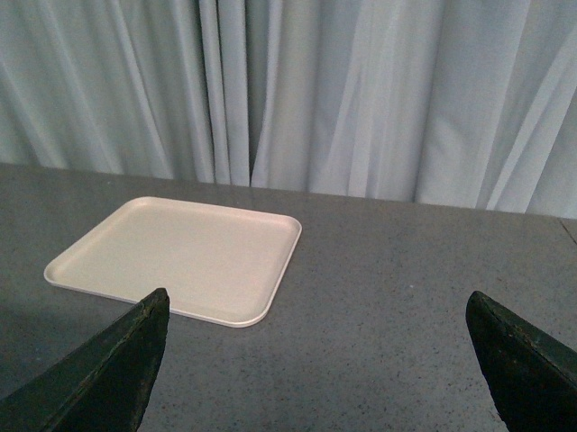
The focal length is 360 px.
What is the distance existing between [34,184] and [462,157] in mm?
813

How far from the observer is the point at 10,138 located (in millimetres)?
795

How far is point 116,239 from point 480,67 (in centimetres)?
58.0

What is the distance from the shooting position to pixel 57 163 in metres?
0.81

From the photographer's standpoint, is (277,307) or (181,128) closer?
(277,307)

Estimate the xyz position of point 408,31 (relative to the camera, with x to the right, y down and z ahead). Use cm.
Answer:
(17.0, -26.9, 50.5)

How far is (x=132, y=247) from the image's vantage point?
0.54m

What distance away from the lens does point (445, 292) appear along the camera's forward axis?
1.476ft

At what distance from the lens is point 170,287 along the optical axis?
0.46 metres

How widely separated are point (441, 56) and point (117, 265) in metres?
0.54

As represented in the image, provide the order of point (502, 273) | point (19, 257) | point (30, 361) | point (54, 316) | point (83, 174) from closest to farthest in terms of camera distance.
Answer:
point (30, 361) < point (54, 316) < point (502, 273) < point (19, 257) < point (83, 174)

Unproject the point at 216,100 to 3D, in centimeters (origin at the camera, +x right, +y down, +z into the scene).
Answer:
(-12.4, -20.7, 61.7)

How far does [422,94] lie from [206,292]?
0.44m

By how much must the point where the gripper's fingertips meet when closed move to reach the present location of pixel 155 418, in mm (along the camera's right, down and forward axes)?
(-127, 154, 217)

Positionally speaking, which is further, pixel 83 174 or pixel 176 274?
pixel 83 174

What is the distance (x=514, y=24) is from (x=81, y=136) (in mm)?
776

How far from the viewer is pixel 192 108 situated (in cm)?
63.4

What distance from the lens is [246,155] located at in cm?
67.1

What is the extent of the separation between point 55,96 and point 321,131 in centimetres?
55.1

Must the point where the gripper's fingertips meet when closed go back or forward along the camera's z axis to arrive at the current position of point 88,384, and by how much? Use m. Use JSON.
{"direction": "back", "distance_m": 0.036}

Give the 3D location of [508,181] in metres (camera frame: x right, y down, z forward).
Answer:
(0.351, -0.062, 0.569)

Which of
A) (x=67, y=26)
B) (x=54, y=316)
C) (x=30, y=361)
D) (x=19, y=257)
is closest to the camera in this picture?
(x=30, y=361)

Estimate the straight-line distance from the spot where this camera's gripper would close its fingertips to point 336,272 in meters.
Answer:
0.39

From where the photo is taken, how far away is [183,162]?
0.73 m

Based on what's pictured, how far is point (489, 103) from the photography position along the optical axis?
496mm

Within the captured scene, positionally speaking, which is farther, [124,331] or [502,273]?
[502,273]

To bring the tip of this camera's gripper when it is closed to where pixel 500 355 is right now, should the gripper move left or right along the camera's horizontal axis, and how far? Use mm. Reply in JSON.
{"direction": "right", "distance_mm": 43}
